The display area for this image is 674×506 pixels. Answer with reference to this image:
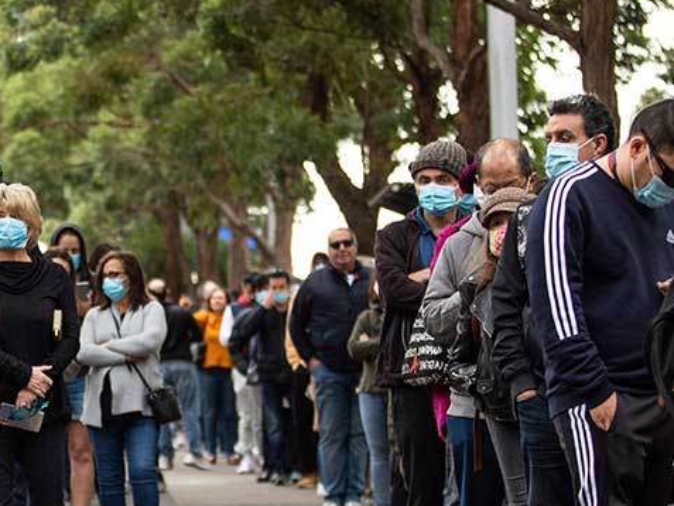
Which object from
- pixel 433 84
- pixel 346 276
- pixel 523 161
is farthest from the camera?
pixel 433 84

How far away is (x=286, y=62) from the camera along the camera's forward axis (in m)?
34.3

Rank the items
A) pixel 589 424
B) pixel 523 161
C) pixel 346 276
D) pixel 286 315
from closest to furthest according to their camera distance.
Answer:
pixel 589 424, pixel 523 161, pixel 346 276, pixel 286 315

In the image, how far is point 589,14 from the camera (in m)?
19.9

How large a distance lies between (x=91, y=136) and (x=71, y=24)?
45.2 ft

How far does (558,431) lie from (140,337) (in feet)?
23.9

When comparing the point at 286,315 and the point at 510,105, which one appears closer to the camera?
the point at 510,105

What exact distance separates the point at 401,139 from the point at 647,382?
28.6 meters

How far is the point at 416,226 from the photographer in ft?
42.0

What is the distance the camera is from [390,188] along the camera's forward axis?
13.8m

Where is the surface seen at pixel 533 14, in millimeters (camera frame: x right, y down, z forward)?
(1467, -1784, 20688)

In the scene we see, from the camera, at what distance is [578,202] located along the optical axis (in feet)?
29.3

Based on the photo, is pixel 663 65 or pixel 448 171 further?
pixel 663 65

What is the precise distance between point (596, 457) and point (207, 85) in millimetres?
32119

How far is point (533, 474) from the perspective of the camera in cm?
974

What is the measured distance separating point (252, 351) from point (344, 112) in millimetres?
15227

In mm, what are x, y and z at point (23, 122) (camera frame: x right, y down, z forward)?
(-6091, -2548, 52810)

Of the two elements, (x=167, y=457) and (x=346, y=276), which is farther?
(x=167, y=457)

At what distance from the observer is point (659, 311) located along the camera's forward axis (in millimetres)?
8191

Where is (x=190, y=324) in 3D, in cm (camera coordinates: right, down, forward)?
(-155, 75, 2875)

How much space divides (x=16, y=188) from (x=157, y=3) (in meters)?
23.8

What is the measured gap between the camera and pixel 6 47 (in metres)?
41.2

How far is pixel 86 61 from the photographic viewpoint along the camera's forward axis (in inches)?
1723
